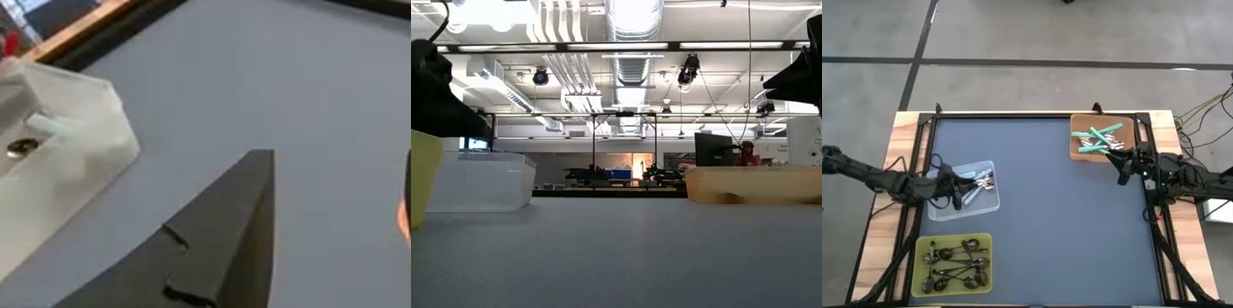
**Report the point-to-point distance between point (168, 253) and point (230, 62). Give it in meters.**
Around 0.539 meters, point to point.

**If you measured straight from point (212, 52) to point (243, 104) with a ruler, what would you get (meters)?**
About 0.127 meters.

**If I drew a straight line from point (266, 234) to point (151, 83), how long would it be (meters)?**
About 0.568 meters apart.

